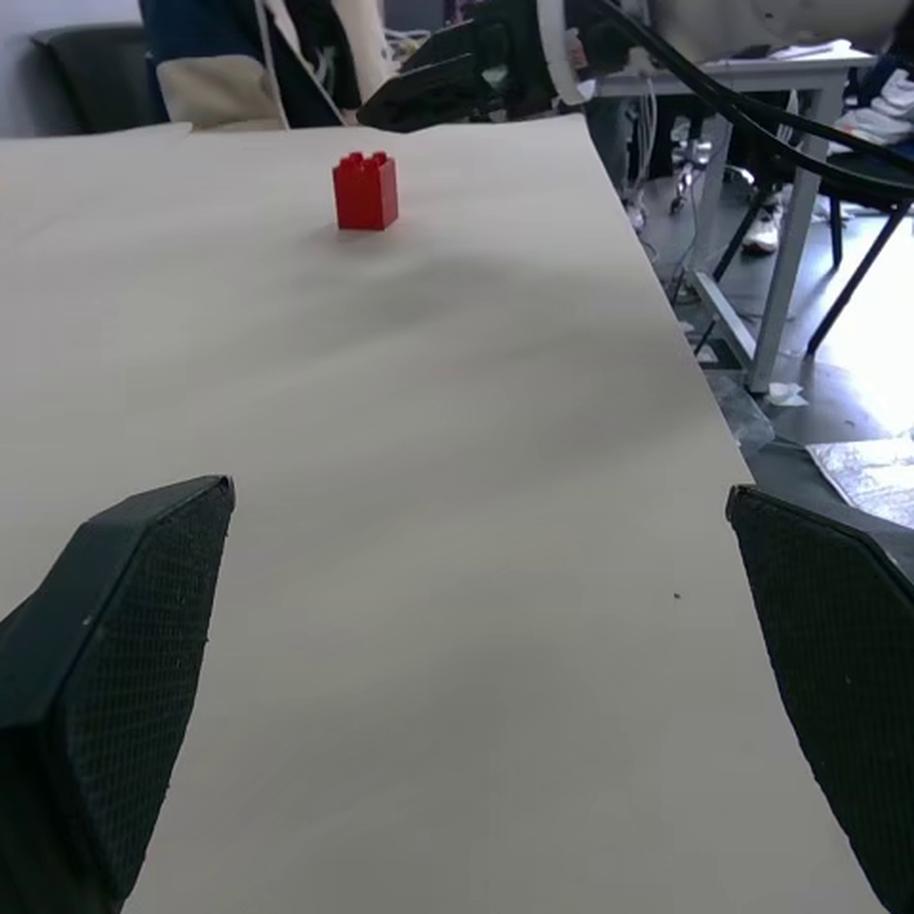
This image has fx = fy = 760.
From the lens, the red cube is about eighteen inches away.
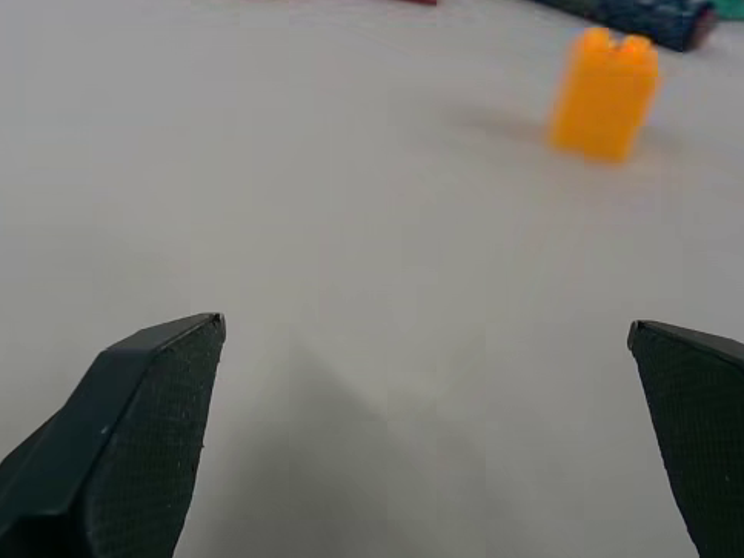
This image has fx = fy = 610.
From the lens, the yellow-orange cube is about nine inches away.
